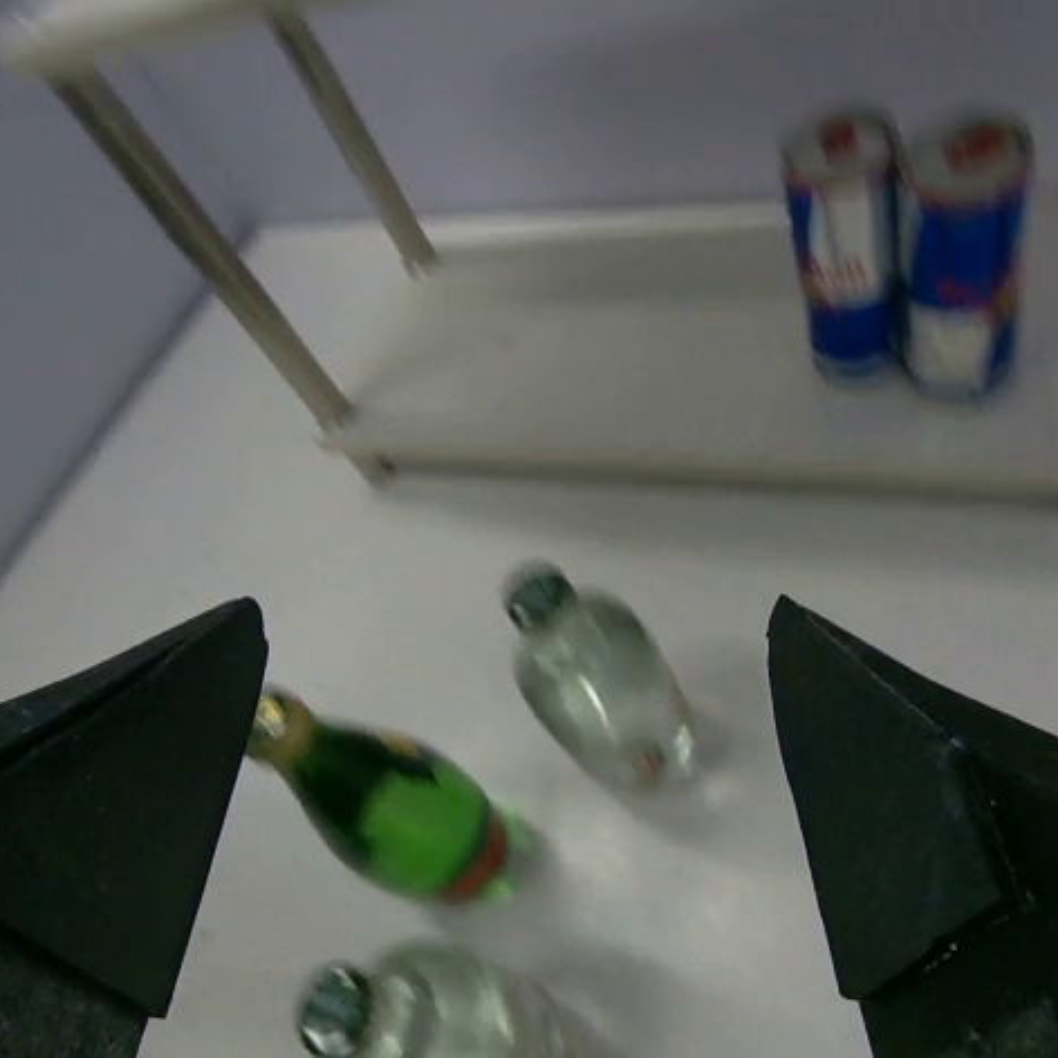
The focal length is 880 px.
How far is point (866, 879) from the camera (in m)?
0.103
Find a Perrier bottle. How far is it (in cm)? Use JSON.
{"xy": [413, 823], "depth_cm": 37.8}
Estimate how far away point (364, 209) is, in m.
0.881
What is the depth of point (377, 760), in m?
0.366
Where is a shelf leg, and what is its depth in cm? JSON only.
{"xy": [88, 95], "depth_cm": 42.2}
